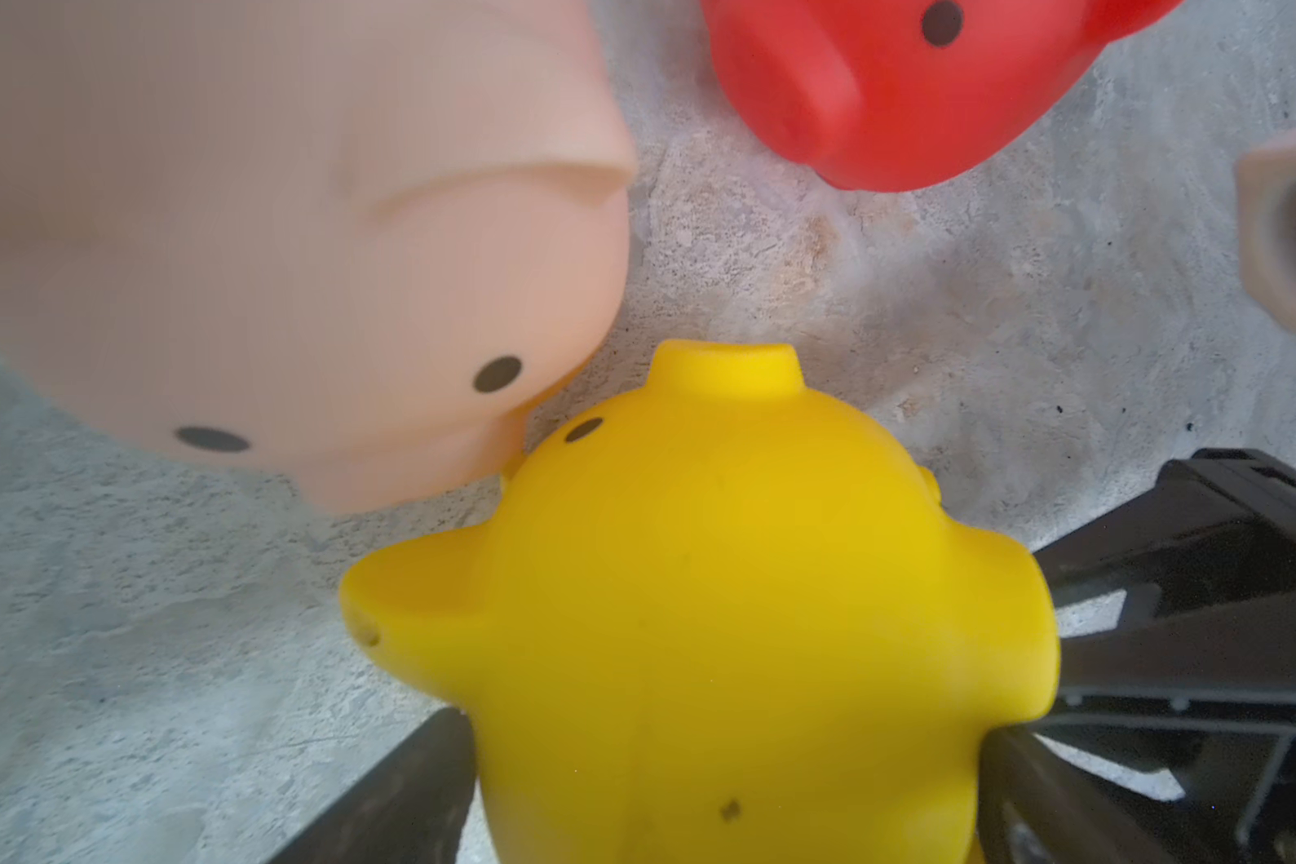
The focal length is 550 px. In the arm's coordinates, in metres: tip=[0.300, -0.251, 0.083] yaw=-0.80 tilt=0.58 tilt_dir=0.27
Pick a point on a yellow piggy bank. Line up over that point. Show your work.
Yellow piggy bank: pixel (723, 638)
Going straight down, the gripper lands at: (720, 723)
Error right in the image ≈ -0.005 m
Error up in the image ≈ 0.020 m
Image right, in the arm's axes = (cos(yaw), sin(yaw)) = (cos(-0.80), sin(-0.80)) = (0.697, -0.717)
Image up, in the arm's axes = (-sin(yaw), cos(yaw)) = (0.717, 0.697)
Move = error right × image right + error up × image up = -0.005 × (0.697, -0.717) + 0.020 × (0.717, 0.697) = (0.011, 0.018) m
Goal = tip + move = (0.300, -0.251) + (0.011, 0.018) = (0.311, -0.233) m
Distance to move = √(0.011² + 0.018²) = 0.021 m
Already lined up (within 0.02 m)? 0.021 ≥ 0.02, so no
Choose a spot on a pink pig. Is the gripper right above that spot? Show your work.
Pink pig: pixel (299, 152)
Going straight down, the gripper lands at: (720, 723)
Error right in the image ≈ -0.056 m
Error up in the image ≈ 0.078 m
Image right, in the arm's axes = (cos(yaw), sin(yaw)) = (cos(-0.80), sin(-0.80)) = (0.697, -0.717)
Image up, in the arm's axes = (-sin(yaw), cos(yaw)) = (0.717, 0.697)
Move = error right × image right + error up × image up = -0.056 × (0.697, -0.717) + 0.078 × (0.717, 0.697) = (0.017, 0.095) m
Goal = tip + move = (0.300, -0.251) + (0.017, 0.095) = (0.317, -0.156) m
Distance to move = √(0.017² + 0.095²) = 0.097 m
Lined up (within 0.02 m)? 0.097 ≥ 0.02, so no
